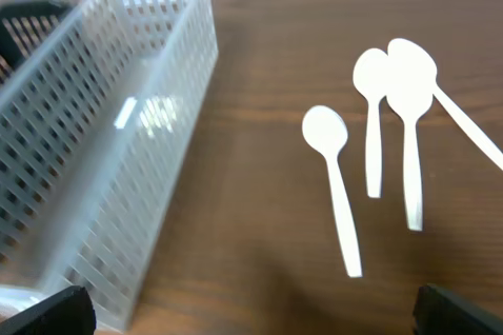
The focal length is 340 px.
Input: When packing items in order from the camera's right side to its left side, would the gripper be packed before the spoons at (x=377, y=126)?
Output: no
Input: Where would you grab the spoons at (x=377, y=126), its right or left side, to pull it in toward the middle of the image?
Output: left
